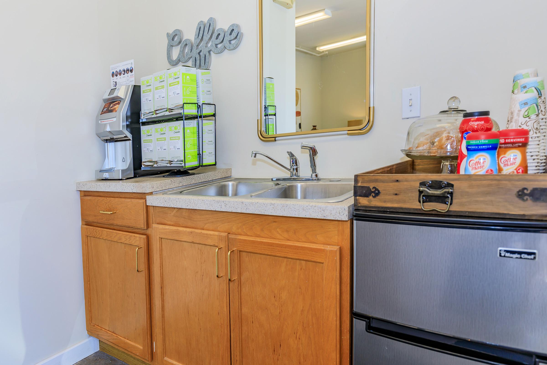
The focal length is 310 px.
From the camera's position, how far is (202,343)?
1.29 meters

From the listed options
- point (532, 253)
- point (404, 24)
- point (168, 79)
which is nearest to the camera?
point (532, 253)

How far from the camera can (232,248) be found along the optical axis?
46.3 inches

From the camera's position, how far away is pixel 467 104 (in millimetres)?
1254

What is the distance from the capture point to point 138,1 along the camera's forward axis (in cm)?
215

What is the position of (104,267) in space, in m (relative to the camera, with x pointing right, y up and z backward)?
(-0.90, -0.45, -1.66)

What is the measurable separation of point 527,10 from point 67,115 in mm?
2165

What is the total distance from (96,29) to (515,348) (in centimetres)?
238

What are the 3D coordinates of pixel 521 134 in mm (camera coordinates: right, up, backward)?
(648, 126, -817)

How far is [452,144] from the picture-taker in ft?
3.59

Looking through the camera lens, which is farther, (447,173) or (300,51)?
(300,51)

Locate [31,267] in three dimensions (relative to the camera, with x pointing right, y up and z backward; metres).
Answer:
(-1.24, -0.44, -1.61)

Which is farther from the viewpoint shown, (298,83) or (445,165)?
(298,83)

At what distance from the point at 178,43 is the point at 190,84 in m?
0.69

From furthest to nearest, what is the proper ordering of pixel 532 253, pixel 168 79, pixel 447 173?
pixel 168 79 → pixel 447 173 → pixel 532 253

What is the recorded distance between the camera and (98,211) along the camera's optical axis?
167 centimetres

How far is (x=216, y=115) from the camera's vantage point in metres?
2.01

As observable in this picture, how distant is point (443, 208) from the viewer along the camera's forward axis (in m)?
0.80

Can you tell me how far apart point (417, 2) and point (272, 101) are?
0.82 m

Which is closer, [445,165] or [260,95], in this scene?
[445,165]

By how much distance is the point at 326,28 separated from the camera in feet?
5.15

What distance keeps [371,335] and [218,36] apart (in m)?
1.80

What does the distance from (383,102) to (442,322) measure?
3.16 ft
